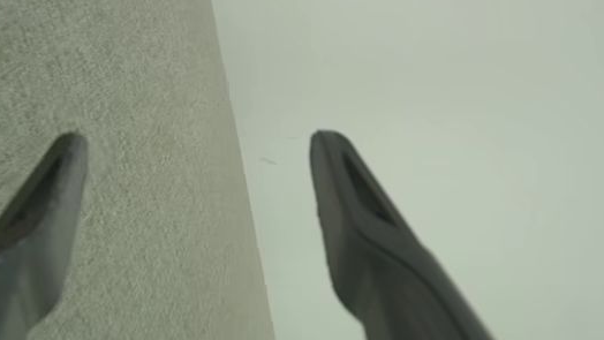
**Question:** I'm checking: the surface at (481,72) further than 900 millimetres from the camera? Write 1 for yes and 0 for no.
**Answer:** 0

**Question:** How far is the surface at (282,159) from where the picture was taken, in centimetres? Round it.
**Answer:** 70

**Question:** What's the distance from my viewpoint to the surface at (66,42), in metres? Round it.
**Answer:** 0.17

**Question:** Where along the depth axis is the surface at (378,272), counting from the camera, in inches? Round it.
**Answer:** 3

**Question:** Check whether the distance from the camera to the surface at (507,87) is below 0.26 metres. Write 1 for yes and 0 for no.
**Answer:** 0

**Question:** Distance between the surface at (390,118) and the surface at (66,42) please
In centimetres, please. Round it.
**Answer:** 52

